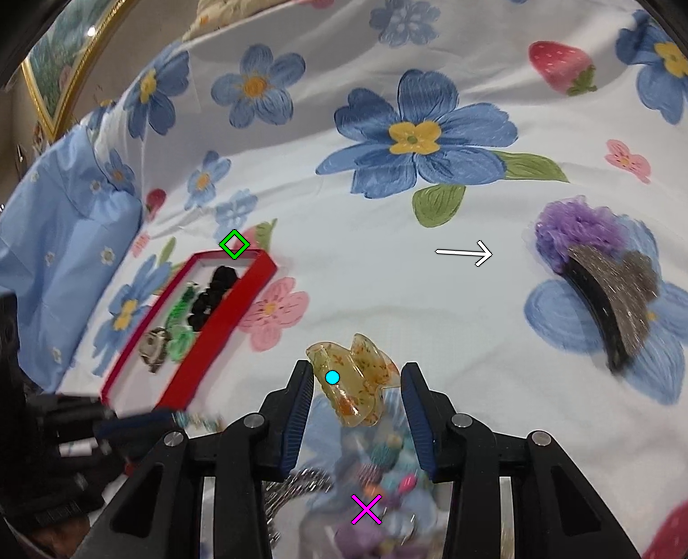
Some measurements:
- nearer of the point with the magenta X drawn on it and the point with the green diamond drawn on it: the point with the magenta X drawn on it
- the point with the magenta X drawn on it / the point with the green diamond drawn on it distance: 14.7 in
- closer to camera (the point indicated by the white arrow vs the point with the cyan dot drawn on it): the point with the cyan dot drawn on it
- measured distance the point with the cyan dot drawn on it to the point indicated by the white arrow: 6.4 in
